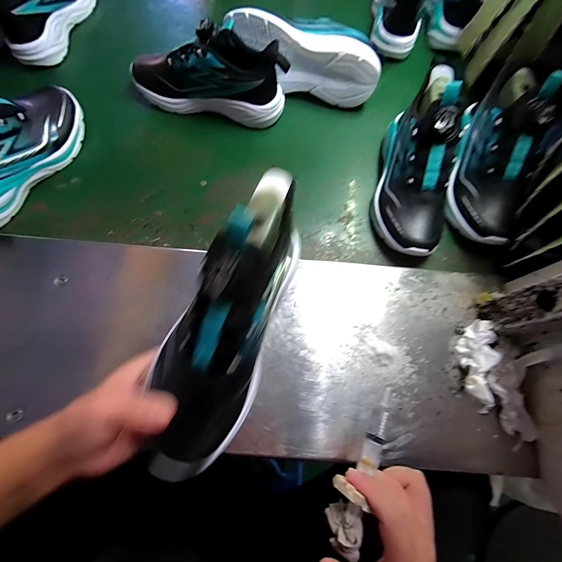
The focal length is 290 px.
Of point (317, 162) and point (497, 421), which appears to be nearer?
point (497, 421)

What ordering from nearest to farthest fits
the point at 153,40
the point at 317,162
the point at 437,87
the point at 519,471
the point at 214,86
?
the point at 519,471, the point at 437,87, the point at 214,86, the point at 317,162, the point at 153,40

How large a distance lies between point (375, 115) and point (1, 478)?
0.662 m

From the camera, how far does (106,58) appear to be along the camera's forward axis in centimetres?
63.9

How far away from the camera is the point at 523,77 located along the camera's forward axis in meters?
0.391

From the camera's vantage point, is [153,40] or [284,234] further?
[153,40]

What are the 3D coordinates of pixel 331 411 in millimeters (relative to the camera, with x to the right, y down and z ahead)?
(59, 150, 332)

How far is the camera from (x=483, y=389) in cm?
32.9

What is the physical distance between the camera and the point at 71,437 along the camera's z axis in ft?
0.727

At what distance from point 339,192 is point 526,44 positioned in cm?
31.5

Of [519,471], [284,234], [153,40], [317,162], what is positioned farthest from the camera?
[153,40]

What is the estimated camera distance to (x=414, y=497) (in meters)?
0.246

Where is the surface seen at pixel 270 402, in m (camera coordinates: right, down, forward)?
(-0.012, 0.138, 0.330)

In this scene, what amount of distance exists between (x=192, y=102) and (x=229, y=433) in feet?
1.617

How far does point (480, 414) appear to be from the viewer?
13.17 inches

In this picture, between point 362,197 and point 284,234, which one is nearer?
point 284,234

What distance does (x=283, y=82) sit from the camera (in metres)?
0.499

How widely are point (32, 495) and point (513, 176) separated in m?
0.626

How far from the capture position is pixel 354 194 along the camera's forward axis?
18.32 inches

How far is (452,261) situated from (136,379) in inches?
17.17

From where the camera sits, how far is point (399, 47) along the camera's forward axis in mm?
547

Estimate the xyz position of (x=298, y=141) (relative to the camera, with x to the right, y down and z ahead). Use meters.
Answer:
(0.031, -0.247, 0.511)

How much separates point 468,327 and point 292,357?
0.738 feet
